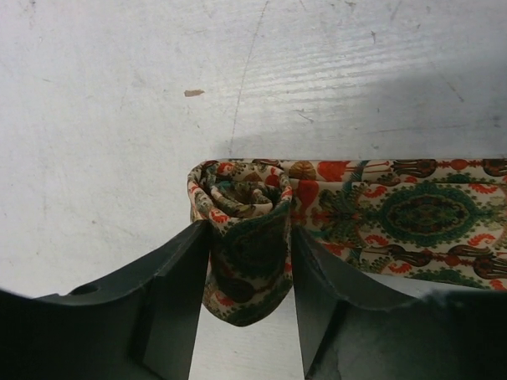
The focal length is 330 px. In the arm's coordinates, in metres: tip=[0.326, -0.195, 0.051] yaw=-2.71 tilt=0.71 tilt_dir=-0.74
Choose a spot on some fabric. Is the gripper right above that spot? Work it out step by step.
Fabric: at (432, 220)
Spot straight below the gripper: (249, 230)
Gap right in the image ≈ 0.078 m
Gap up in the image ≈ 0.005 m
Image right, in the arm's axes = (cos(yaw), sin(yaw)) = (cos(-2.71), sin(-2.71)) = (-0.908, -0.418)
Image up, in the arm's axes = (-sin(yaw), cos(yaw)) = (0.418, -0.908)
Move = gap right · image right + gap up · image up = 0.078 · (-0.908, -0.418) + 0.005 · (0.418, -0.908) = (-0.069, -0.037) m
Goal = tip + move = (0.326, -0.195) + (-0.069, -0.037) = (0.257, -0.232) m
Distance to move = √((-0.069)² + (-0.037)²) = 0.078 m
Lined up (within 0.02 m)? 0.078 ≥ 0.02, so no
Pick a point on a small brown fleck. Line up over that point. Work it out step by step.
Small brown fleck: at (190, 93)
Spot straight below the gripper: (249, 230)
Gap right in the image ≈ -0.049 m
Gap up in the image ≈ 0.062 m
Image right, in the arm's axes = (cos(yaw), sin(yaw)) = (cos(-2.71), sin(-2.71)) = (-0.908, -0.418)
Image up, in the arm's axes = (-sin(yaw), cos(yaw)) = (0.418, -0.908)
Move = gap right · image right + gap up · image up = -0.049 · (-0.908, -0.418) + 0.062 · (0.418, -0.908) = (0.070, -0.036) m
Goal = tip + move = (0.326, -0.195) + (0.070, -0.036) = (0.396, -0.231) m
Distance to move = √(0.070² + (-0.036)²) = 0.079 m
Lined up before moving (within 0.02 m)? 0.079 ≥ 0.02, so no
